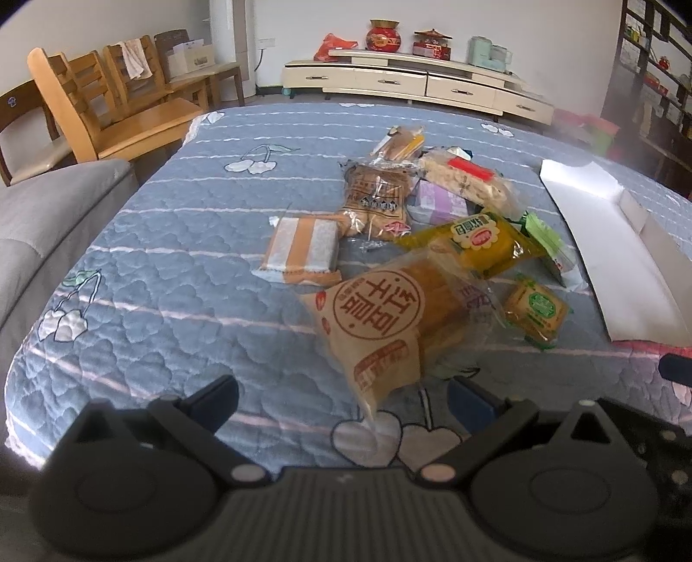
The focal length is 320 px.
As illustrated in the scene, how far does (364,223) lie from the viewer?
24.0cm

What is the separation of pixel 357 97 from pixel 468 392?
2.76 meters

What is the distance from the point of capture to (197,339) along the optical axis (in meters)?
0.19

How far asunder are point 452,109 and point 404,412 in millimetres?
2765

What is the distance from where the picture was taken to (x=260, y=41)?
6.679ft

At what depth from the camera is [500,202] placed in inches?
9.55

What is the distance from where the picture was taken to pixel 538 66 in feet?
5.88

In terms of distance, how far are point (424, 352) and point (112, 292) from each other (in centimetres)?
23.5

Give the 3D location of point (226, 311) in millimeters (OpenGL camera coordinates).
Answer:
(-77, -4, -202)

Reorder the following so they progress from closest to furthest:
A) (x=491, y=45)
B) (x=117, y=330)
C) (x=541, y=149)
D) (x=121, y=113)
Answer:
(x=117, y=330) → (x=541, y=149) → (x=121, y=113) → (x=491, y=45)

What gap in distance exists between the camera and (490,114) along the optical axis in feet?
7.10

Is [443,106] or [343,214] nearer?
[343,214]

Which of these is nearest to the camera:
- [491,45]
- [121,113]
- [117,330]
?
[117,330]

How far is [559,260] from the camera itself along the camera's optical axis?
0.20 m

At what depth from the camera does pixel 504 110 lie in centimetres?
205.0

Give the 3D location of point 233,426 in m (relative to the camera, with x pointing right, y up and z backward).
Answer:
(-0.057, -0.062, -0.152)

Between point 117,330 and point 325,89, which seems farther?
point 325,89

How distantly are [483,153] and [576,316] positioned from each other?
0.30m

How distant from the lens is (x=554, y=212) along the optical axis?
307mm

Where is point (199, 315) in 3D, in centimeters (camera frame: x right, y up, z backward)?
(-9.6, -0.7, -20.0)

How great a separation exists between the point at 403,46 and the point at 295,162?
256.2 centimetres

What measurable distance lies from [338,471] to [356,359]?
0.276ft

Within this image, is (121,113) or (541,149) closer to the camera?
(541,149)
